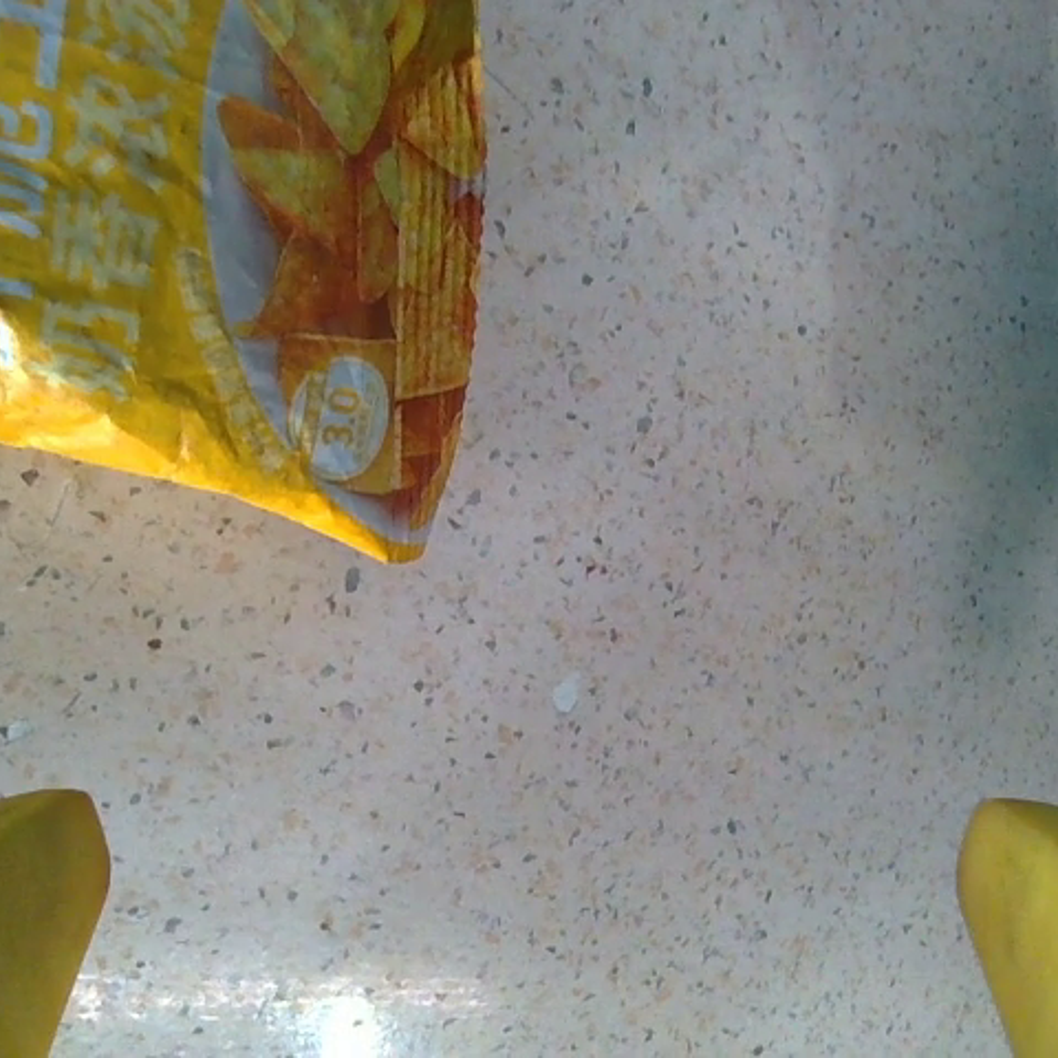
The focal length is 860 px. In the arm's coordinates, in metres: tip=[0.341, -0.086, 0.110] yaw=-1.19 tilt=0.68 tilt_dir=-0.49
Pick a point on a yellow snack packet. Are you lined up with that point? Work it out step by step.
Yellow snack packet: pixel (142, 221)
Where the gripper would land if it went straight down: (279, 670)
Gap right in the picture: about -0.032 m
Gap up in the picture: about 0.074 m
Picture right, in the arm's axes = (cos(yaw), sin(yaw)) = (cos(-1.19), sin(-1.19)) = (0.372, -0.928)
Picture up, in the arm's axes = (-sin(yaw), cos(yaw)) = (0.928, 0.372)
Move = gap right * picture right + gap up * picture up = -0.032 * (0.372, -0.928) + 0.074 * (0.928, 0.372) = (0.057, 0.057) m
Goal = tip + move = (0.341, -0.086) + (0.057, 0.057) = (0.398, -0.029) m
Length of the move = sqrt(0.057^2 + 0.057^2) = 0.081 m
Lined up (within 0.02 m)? 0.081 >= 0.02, so no
